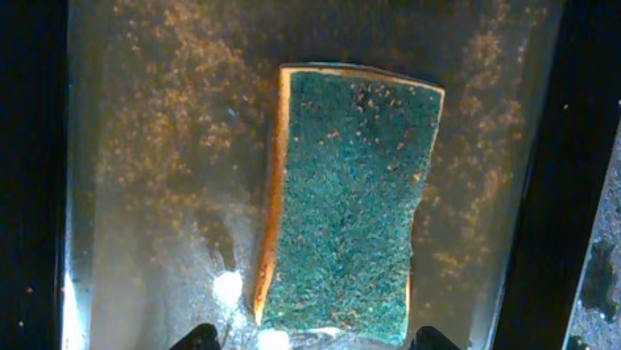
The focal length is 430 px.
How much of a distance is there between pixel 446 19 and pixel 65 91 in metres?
0.140

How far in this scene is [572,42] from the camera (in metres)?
0.149

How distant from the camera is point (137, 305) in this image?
0.559 ft

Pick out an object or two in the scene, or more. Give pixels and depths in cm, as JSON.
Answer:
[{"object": "sponge", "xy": [346, 202], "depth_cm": 13.7}]

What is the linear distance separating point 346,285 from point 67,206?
110 mm

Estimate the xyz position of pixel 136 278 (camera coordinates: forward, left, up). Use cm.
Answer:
(16.9, 6.9, -4.1)

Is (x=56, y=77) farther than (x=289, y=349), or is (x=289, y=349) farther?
(x=289, y=349)

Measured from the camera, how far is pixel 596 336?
0.572 feet

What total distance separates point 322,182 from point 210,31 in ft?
0.230

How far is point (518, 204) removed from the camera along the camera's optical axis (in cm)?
16.5

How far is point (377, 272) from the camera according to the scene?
14.1 cm

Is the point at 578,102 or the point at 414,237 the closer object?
the point at 578,102

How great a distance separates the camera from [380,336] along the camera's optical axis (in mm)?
143

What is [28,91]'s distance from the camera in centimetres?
13.9

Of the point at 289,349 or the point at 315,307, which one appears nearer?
the point at 315,307

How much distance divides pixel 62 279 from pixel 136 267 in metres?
0.029

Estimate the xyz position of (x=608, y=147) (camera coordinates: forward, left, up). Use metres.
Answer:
(0.126, -0.089, 0.008)

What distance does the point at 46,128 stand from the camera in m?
0.149
